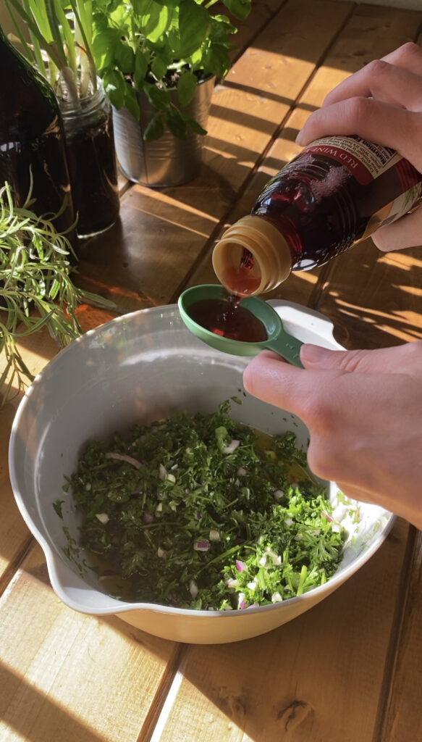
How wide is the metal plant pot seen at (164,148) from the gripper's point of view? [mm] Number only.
102
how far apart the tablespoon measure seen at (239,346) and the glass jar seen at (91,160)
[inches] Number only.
9.2
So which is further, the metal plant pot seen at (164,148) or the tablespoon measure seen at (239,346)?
metal plant pot
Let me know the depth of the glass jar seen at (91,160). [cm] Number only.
72.0
